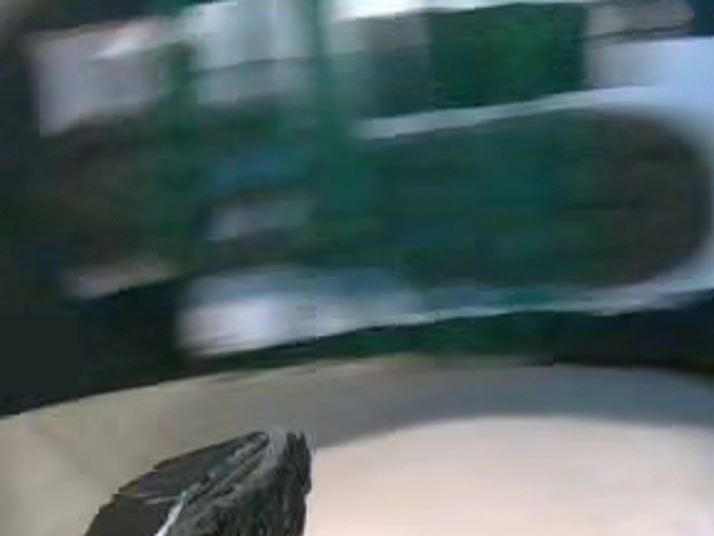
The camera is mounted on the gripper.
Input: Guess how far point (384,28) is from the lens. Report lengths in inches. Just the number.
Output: 15.1
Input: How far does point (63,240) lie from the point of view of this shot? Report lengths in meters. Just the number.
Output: 0.406
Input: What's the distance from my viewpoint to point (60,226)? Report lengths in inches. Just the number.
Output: 15.8
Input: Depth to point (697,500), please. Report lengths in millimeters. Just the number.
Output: 392
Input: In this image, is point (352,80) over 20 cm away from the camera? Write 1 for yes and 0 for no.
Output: 1
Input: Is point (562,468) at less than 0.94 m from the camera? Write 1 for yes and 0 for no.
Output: 1
